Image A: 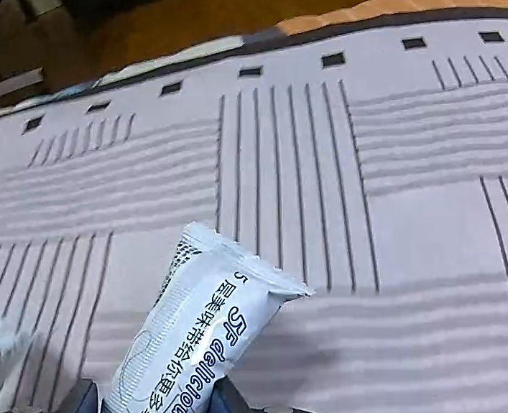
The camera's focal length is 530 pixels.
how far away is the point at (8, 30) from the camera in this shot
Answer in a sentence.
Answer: It's about 1534 mm away.
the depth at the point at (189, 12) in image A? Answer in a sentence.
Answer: I'd estimate 1360 mm.
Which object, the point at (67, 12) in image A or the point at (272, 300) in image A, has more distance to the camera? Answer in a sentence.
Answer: It would be the point at (67, 12) in image A.
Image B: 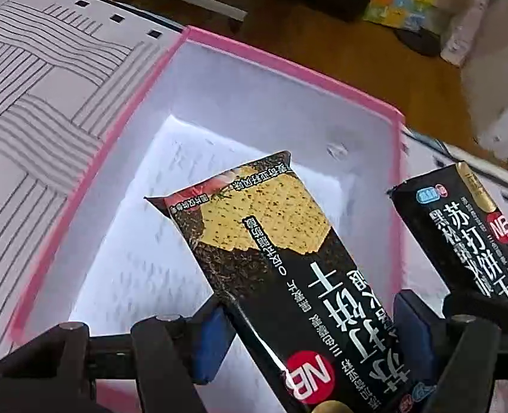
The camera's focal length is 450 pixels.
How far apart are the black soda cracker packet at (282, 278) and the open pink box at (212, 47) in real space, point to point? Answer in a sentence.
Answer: I get 278 mm.
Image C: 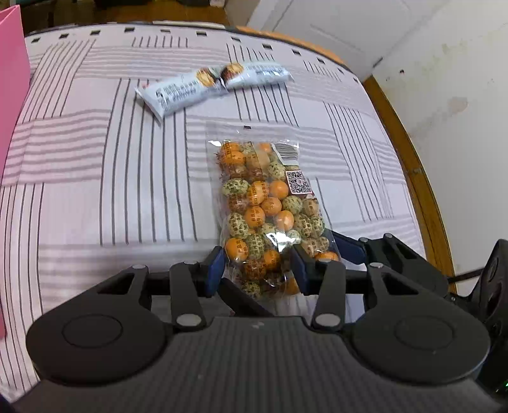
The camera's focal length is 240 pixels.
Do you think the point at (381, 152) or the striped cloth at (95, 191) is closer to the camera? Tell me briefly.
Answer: The striped cloth at (95, 191), it seems.
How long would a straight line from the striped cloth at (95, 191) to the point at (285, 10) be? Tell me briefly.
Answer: roughly 1218 mm
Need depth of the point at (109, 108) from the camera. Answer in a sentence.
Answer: It's about 186 mm away.
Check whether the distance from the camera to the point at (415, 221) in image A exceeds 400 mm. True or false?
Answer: false
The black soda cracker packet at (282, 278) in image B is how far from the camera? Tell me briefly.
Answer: Somewhere near 136 mm.
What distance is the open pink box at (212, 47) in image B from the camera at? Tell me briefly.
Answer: Roughly 362 mm from the viewpoint.
